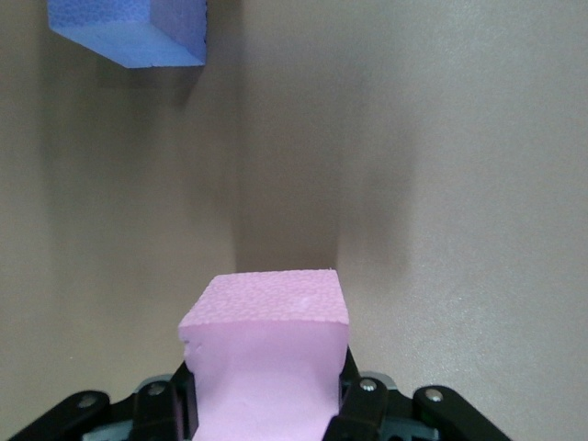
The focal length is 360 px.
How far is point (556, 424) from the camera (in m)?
0.189
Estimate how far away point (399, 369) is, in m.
0.207
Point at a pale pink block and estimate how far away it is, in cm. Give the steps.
Position in the image: (264, 335)
Opposite edges: (185, 355), (344, 355)
Apparent size = 344 − 185 = 159 px
True size ≈ 5.8 cm
Distance from the camera = focal length × true size / apparent size = 360 × 5.8 / 159 = 13.1 cm
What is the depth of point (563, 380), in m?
0.187
